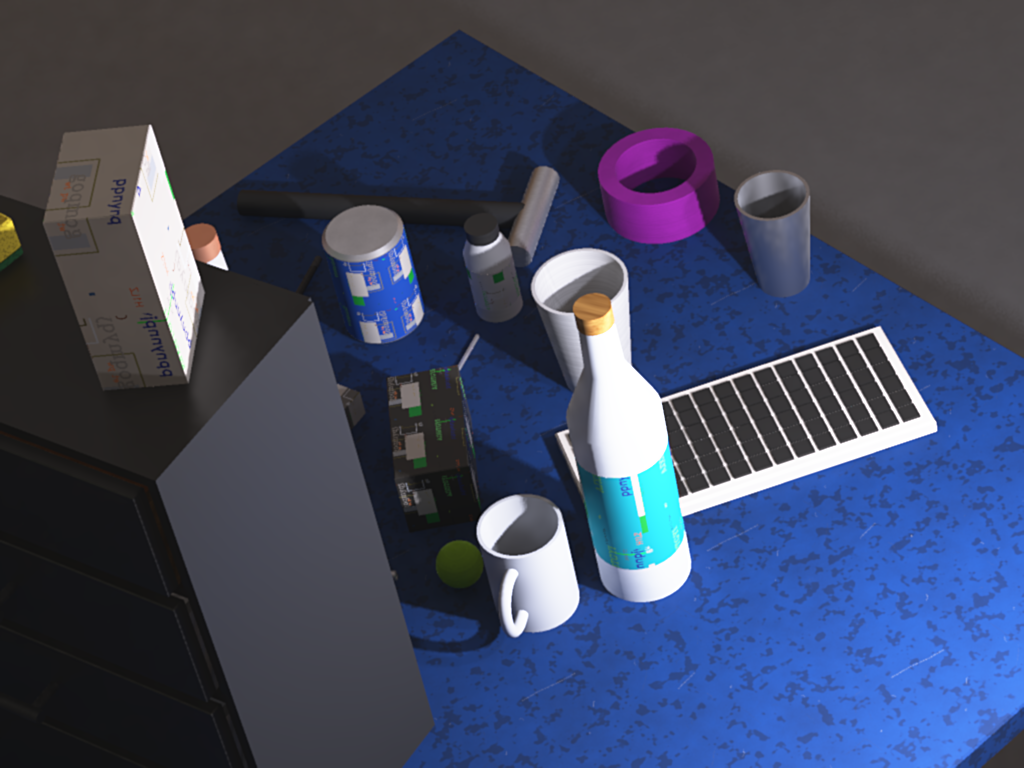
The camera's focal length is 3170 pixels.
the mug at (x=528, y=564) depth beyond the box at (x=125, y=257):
0.44m
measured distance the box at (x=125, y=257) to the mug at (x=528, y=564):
0.57m
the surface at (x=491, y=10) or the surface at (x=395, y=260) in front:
the surface at (x=395, y=260)
